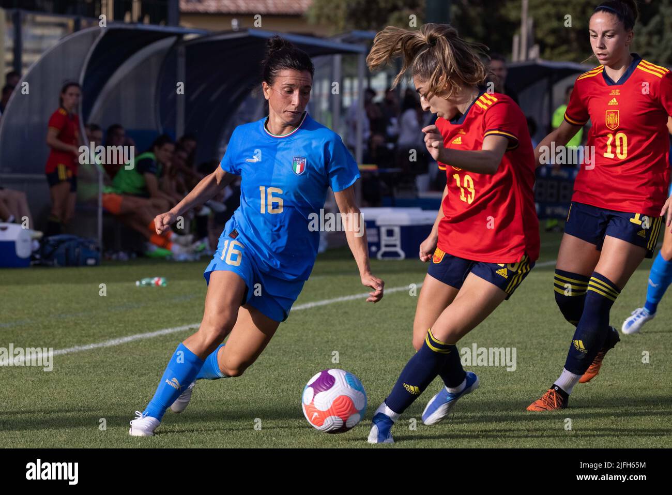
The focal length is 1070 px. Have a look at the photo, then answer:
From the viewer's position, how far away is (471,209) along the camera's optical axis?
201 inches

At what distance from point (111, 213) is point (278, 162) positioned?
30.9 feet

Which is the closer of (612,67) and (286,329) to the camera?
(612,67)

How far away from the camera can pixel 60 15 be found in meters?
18.8

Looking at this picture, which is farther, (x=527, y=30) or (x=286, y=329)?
(x=527, y=30)

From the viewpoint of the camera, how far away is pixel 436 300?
5344mm

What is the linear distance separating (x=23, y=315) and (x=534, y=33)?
137ft

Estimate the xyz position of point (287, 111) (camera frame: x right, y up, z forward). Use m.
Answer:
(-0.24, 0.66, 5.18)

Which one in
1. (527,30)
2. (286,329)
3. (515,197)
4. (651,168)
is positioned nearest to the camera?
(515,197)

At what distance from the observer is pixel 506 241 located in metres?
5.06

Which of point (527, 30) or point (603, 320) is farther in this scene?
point (527, 30)

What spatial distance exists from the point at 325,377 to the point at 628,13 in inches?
102

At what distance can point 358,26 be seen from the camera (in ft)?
160

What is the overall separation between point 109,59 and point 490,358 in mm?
9894

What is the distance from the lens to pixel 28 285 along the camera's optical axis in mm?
11148

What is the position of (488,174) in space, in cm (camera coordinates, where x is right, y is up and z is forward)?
(68, 33, 481)

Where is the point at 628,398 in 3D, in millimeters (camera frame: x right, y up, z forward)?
(1704, -875, 6227)

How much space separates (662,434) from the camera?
17.5ft

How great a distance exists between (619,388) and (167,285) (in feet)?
19.6

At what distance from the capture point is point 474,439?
17.1 ft

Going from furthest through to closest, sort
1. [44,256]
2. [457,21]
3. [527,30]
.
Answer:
1. [457,21]
2. [527,30]
3. [44,256]

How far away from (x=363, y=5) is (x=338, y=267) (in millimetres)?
36732

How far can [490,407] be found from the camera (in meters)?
5.96
